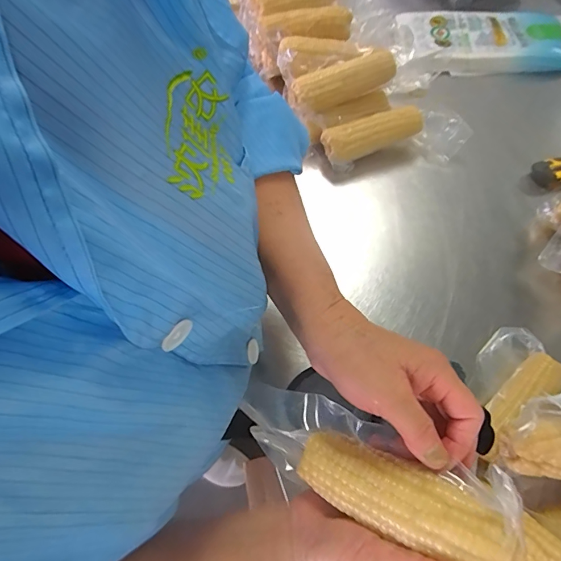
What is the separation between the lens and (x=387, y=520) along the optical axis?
0.249 m

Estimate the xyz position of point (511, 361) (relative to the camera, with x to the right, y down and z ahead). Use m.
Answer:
(0.266, 0.093, 0.459)

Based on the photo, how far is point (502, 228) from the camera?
1.812 ft

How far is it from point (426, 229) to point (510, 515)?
0.404 m

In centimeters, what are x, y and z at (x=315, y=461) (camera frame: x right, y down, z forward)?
(2.5, 12.5, 28.6)

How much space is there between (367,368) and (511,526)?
4.55 inches

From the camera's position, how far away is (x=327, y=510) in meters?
0.293

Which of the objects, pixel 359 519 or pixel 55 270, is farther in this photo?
pixel 359 519

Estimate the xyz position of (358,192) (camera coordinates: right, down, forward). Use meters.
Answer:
(0.115, -0.127, 0.598)

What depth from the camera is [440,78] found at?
0.708m

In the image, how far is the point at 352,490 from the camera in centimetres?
26.5

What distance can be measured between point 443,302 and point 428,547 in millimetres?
331

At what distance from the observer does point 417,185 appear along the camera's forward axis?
59.9cm

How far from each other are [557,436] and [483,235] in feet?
0.946

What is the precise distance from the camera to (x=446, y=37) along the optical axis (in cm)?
72.1

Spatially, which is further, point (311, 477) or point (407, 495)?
point (311, 477)

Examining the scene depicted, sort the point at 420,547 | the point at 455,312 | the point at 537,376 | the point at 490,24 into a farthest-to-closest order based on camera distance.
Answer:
the point at 490,24 → the point at 455,312 → the point at 537,376 → the point at 420,547

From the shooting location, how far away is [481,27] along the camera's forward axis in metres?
0.708

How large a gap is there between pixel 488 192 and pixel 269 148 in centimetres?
41.1

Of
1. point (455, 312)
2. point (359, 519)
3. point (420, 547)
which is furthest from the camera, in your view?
point (455, 312)

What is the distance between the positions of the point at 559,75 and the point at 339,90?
428mm

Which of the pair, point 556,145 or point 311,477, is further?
point 556,145

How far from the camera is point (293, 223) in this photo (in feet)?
1.030
